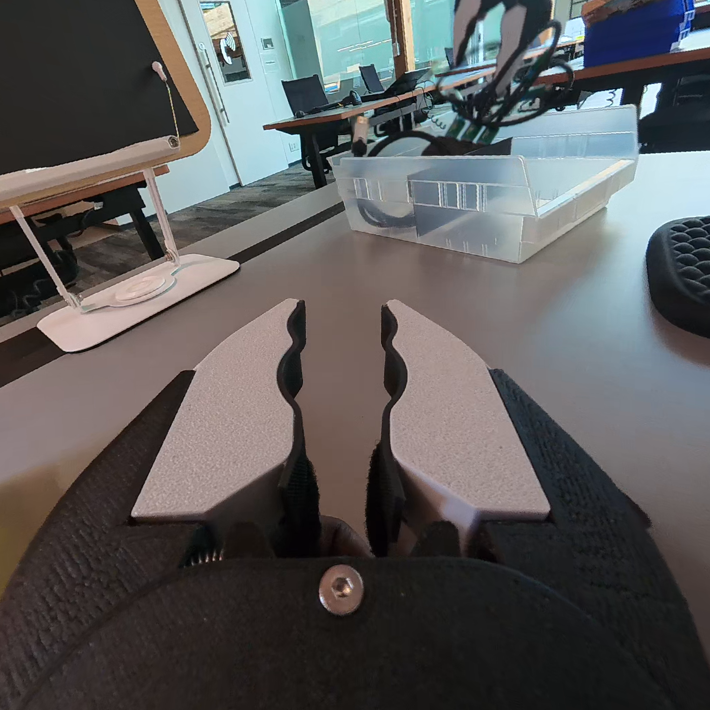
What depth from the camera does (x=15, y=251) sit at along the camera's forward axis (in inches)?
56.75

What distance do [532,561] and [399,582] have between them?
0.022 meters

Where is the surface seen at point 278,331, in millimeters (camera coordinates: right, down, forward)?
(-22, -7, 107)

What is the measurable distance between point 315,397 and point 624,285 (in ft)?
0.867

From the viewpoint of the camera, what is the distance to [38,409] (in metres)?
0.311

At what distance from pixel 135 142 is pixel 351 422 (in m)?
0.401

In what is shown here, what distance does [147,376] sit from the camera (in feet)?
1.060

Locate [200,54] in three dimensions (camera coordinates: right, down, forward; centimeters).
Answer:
(-180.4, -351.3, 409.6)

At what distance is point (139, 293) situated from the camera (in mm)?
460

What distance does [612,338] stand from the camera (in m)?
0.260

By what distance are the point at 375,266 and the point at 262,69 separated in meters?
5.792

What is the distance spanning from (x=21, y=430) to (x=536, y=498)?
1.222 ft

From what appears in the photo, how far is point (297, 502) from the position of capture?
0.199 meters

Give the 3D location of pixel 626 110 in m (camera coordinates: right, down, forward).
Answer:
(0.292, -0.265, 0.397)

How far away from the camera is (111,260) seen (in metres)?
3.263

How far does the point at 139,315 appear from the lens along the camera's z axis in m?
0.419

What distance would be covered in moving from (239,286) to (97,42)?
0.952ft

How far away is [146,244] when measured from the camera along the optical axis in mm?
1865
